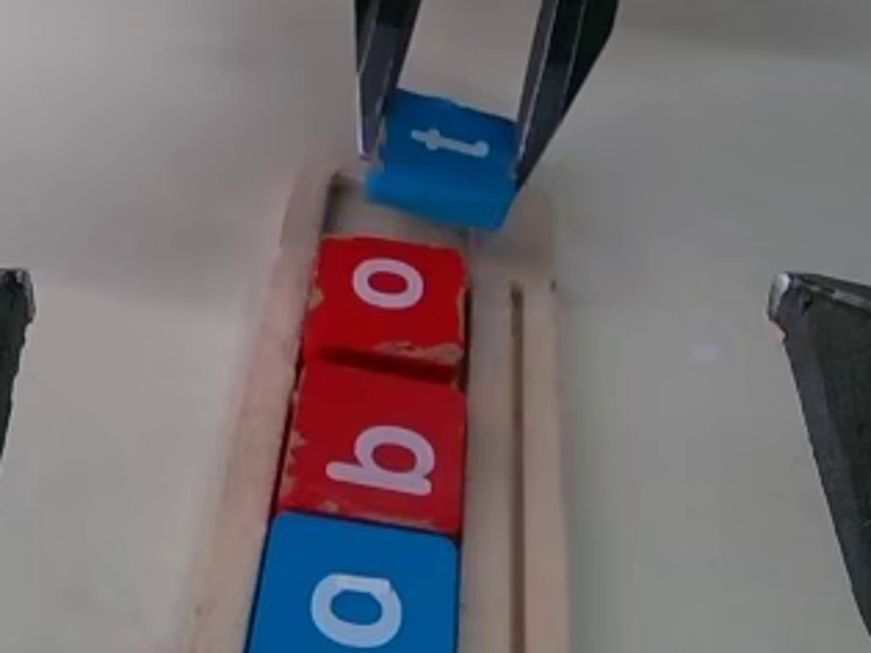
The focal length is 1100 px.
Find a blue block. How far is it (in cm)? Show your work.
Position in the image: (355, 601)
Edge pixels: (255, 603), (456, 629)
Size in pixels = √((456 - 255)² + (629 - 603)²) = 203 px
Real size ≈ 3.1 cm
Distance from the camera = focal length × real size / size in pixels = 1100 × 3.1 / 203 = 16.8 cm
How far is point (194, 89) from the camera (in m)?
0.275
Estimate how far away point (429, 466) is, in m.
0.191
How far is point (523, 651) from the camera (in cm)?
17.3
